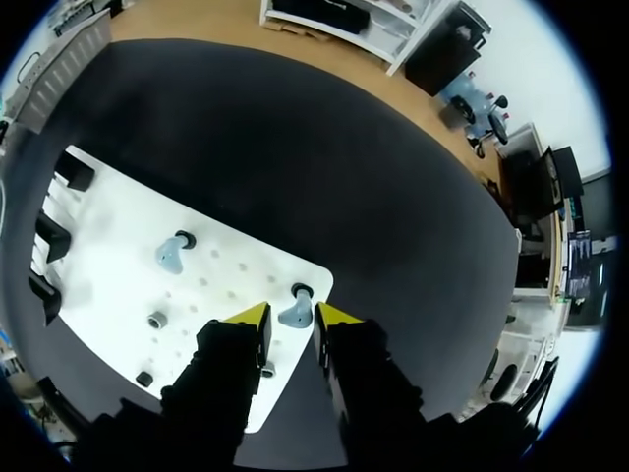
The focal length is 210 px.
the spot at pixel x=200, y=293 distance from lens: 12.0 centimeters
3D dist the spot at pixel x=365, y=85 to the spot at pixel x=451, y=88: 91.0 centimeters
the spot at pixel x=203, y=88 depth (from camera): 14.1 centimeters
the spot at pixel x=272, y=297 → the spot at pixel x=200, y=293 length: 4.8 centimeters
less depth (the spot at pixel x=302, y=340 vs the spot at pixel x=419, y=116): the spot at pixel x=302, y=340
